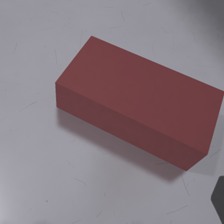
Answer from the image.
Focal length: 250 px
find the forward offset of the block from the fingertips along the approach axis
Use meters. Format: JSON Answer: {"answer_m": 0.074}
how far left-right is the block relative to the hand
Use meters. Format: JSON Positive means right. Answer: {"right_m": 0.038}
